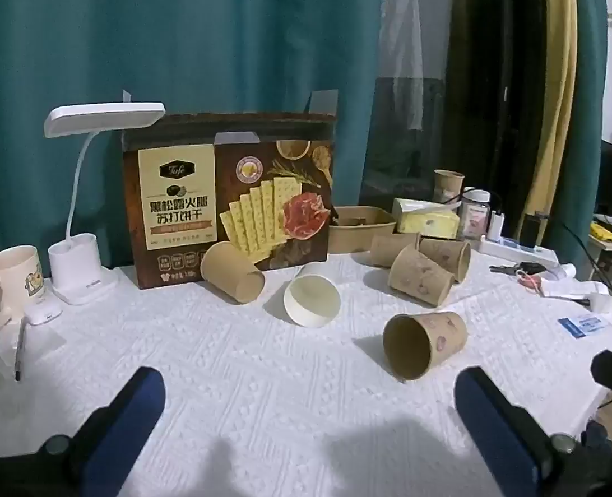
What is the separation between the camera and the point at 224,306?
46.4 centimetres

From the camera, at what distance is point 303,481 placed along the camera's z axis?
23.1 cm

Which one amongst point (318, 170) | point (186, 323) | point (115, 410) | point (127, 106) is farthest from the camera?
point (318, 170)

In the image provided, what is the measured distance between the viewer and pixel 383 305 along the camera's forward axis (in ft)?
1.602

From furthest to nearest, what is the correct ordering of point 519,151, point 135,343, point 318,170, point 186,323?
point 519,151 > point 318,170 > point 186,323 > point 135,343

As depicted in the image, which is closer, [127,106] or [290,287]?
[127,106]

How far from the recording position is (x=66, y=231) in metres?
0.451

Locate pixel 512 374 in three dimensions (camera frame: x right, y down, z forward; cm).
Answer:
(25.2, 15.0, 34.5)

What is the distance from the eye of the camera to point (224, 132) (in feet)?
1.508

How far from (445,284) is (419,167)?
108.3 centimetres

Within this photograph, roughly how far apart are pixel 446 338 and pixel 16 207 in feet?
2.217

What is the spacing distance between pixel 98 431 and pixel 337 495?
0.227m

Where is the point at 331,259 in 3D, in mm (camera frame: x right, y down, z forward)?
(46, 20, 623)

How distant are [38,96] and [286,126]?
1.366 ft

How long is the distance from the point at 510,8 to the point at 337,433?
4.699 feet

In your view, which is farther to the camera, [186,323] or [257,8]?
[257,8]

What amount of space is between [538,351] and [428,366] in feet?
0.642

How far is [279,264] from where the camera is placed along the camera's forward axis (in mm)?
577

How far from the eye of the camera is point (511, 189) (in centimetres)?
111.0

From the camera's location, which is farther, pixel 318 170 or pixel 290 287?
pixel 318 170

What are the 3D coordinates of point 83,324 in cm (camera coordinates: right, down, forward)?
(-30.3, 9.8, 38.9)

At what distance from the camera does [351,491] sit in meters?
0.223

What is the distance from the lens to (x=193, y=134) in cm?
44.2
